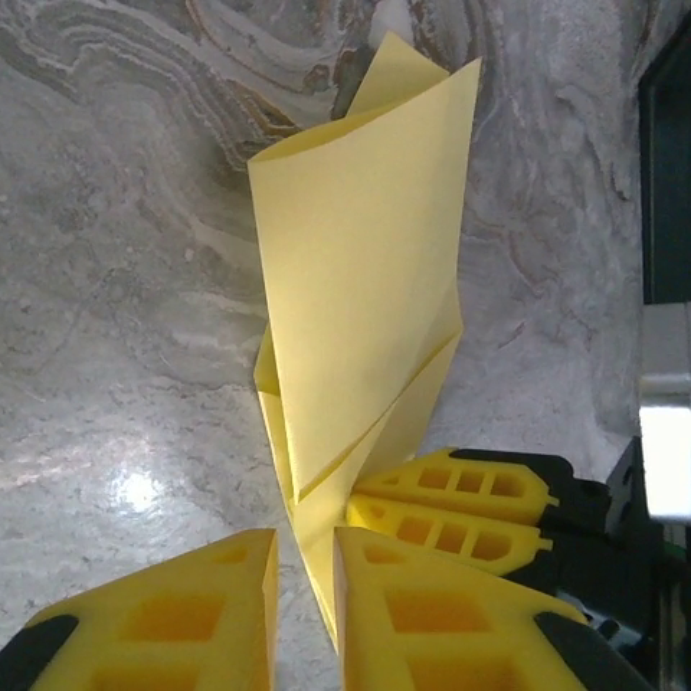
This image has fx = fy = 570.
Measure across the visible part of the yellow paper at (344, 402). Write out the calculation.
True size ≈ 18.6 cm
Edge pixels: (329, 629), (367, 73)
Size in the image = √((367 - 329)² + (629 - 73)²) = 557 px
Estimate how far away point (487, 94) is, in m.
0.196
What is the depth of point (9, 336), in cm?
10.7
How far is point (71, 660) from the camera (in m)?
0.056
